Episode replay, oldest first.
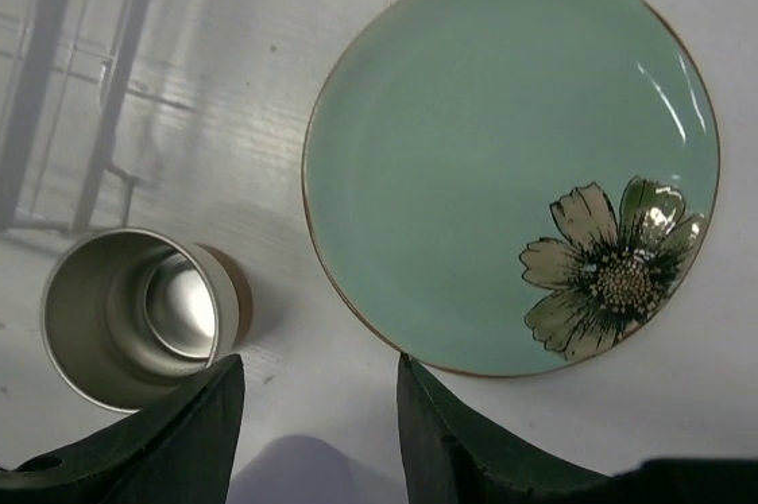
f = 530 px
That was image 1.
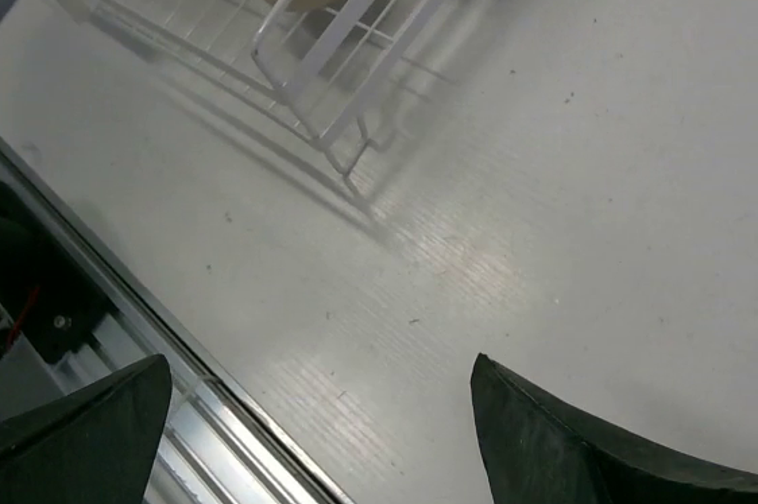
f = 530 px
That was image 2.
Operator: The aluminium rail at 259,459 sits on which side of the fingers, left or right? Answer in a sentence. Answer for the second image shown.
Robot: To bring the tool in line with the aluminium rail at 259,459, nudge it left.
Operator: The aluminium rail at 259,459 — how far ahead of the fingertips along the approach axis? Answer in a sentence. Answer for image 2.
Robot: The forward offset of the aluminium rail at 259,459 from the gripper's fingertips along the tool axis is 6.5 cm.
